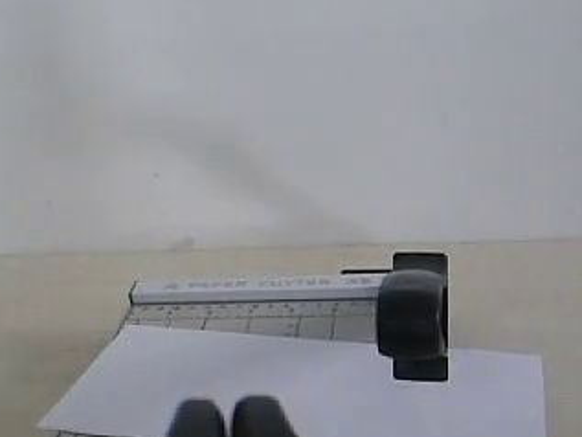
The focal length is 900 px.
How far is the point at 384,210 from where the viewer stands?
2.295ft

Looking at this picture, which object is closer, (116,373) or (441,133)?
(116,373)

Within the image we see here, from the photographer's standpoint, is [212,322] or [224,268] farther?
[224,268]

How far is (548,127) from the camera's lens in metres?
0.654

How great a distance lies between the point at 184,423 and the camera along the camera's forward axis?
0.349 feet

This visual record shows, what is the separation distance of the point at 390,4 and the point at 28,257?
0.370m

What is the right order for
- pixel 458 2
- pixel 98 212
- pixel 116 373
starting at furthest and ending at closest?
pixel 98 212 → pixel 458 2 → pixel 116 373

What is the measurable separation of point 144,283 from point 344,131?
19.4 centimetres

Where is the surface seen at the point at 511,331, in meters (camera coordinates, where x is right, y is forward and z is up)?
(0.137, 0.578, -0.071)

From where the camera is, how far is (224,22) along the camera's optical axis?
2.133 feet

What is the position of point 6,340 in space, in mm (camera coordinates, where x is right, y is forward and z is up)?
(-201, 630, -86)

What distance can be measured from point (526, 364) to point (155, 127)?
34.6 centimetres

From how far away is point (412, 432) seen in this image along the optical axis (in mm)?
425

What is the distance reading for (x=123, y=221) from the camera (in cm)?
73.7

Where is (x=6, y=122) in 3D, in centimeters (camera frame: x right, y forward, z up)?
(-22.7, 71.0, 7.7)

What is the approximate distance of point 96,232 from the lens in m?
0.745

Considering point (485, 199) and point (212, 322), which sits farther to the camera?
point (485, 199)

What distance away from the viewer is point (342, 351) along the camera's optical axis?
0.498 m

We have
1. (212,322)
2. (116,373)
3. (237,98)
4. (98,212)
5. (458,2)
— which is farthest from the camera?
(98,212)

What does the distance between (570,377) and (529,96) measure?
0.213 meters

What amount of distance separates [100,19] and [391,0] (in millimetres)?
213

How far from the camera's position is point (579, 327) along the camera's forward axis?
1.879 ft

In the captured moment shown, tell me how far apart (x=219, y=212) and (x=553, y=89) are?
0.264 meters
